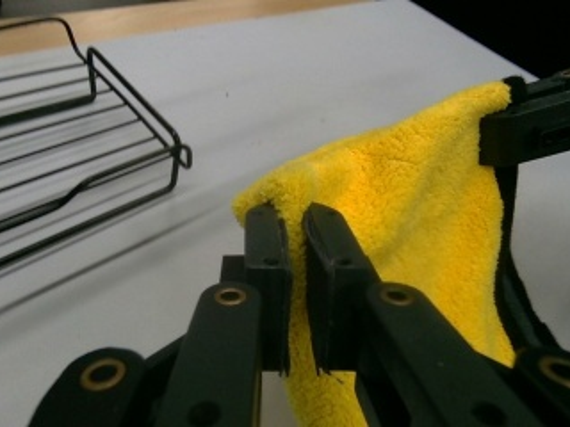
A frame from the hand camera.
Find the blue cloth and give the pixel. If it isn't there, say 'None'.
None
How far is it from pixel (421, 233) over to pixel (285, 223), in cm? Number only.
7.3
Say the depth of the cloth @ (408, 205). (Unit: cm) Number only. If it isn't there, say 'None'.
13.9
